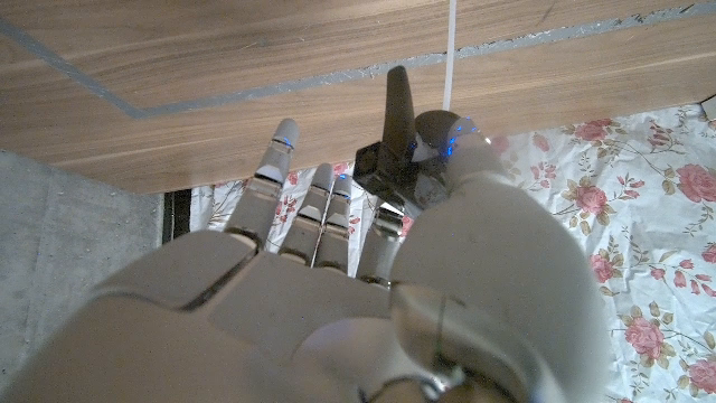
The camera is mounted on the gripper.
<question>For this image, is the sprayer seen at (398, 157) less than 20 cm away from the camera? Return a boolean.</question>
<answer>True</answer>
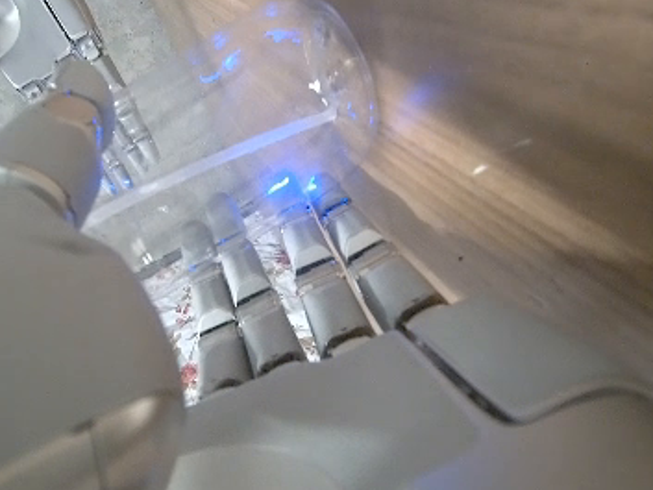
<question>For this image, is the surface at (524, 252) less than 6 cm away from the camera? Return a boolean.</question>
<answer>False</answer>
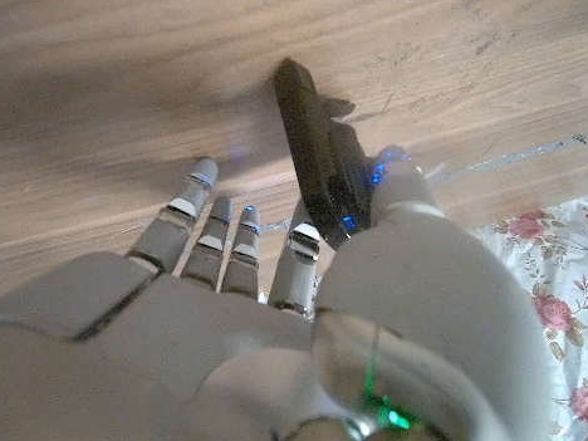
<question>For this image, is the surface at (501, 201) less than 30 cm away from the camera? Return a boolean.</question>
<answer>False</answer>
